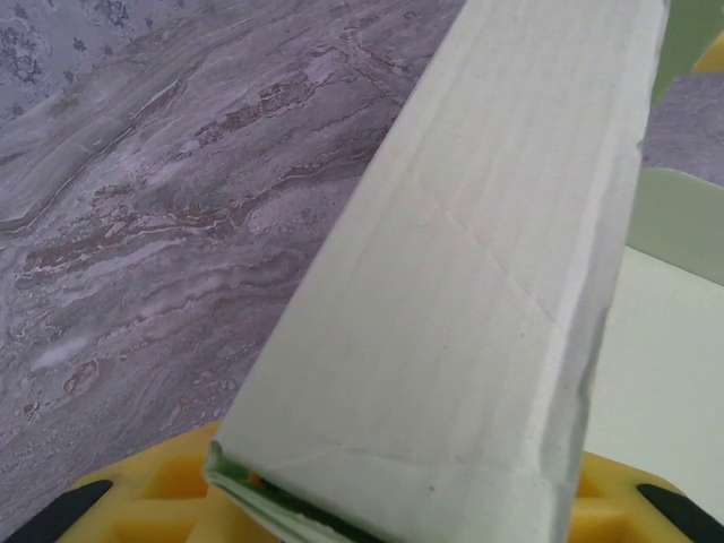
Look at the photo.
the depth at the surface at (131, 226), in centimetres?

approx. 32.0 cm

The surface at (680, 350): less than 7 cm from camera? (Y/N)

N

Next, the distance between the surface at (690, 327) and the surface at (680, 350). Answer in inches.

approx. 0.5 in

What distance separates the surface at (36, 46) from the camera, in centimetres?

approx. 42.7 cm

